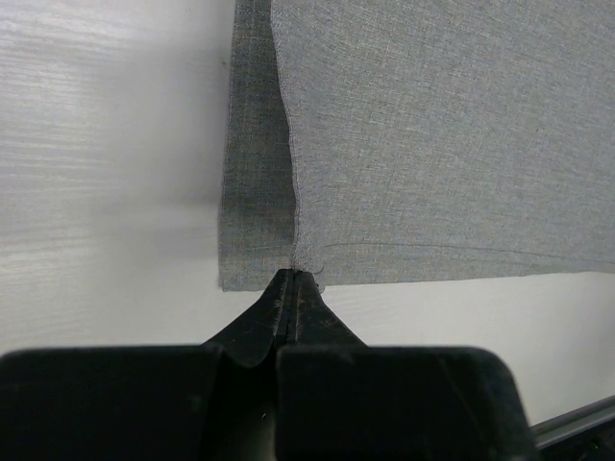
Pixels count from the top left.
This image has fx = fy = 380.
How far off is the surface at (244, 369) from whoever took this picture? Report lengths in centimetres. Approximately 4.3 cm
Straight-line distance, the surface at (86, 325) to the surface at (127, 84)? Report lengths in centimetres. Approximately 11.7 cm
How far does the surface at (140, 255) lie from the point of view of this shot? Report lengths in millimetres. Approximately 186 mm
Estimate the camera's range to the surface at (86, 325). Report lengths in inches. Approximately 7.3 in
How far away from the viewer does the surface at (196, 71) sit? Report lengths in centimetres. Approximately 16.7 cm
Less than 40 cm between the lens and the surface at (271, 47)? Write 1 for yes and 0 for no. 1
